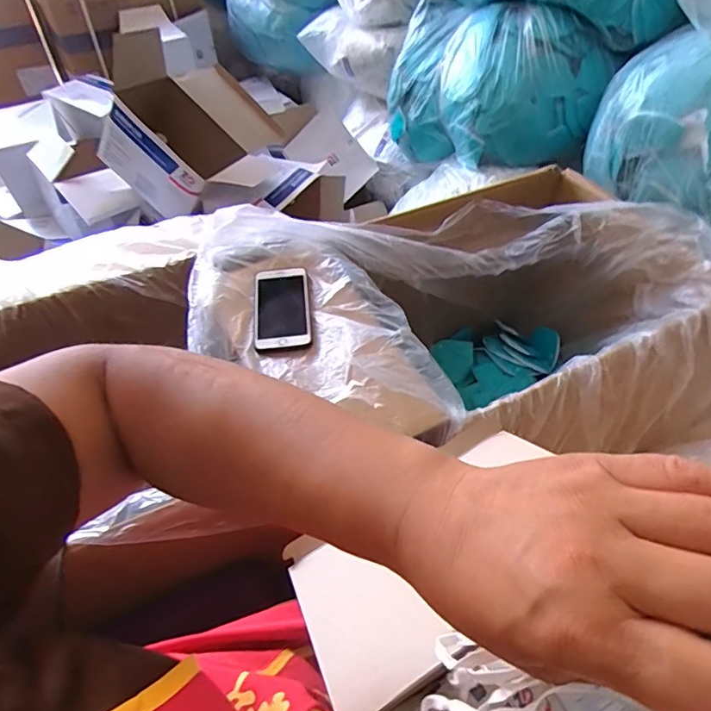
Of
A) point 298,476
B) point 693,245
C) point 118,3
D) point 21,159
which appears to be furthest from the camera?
point 118,3

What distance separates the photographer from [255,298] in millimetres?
759

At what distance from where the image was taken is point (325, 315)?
0.722 metres

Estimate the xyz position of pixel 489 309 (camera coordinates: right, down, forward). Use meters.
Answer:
(0.329, -0.110, 1.244)

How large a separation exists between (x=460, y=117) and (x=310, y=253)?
79.7 cm

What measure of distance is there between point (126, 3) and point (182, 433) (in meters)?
2.341

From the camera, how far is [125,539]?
52.8 centimetres

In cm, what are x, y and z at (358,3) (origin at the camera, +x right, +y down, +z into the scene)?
(1.0, -107.4, 160.9)

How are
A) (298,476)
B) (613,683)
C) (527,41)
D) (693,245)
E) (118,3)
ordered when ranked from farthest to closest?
(118,3)
(527,41)
(693,245)
(298,476)
(613,683)

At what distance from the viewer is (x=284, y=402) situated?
0.850 feet

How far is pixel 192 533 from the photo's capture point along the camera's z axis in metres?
0.556

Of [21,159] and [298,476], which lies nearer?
[298,476]

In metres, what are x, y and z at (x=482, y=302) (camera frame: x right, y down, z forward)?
(0.312, -0.128, 1.241)

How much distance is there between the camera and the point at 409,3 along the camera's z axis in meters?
1.544

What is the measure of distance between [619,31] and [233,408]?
1422 millimetres

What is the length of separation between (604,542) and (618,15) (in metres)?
1.440

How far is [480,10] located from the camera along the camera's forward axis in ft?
4.456

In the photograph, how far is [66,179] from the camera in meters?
1.382

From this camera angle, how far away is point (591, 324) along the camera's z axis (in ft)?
3.525

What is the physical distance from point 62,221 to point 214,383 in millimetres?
1631

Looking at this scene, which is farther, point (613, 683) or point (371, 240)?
point (371, 240)

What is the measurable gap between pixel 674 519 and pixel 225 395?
20.3 cm

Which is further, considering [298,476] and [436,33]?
[436,33]
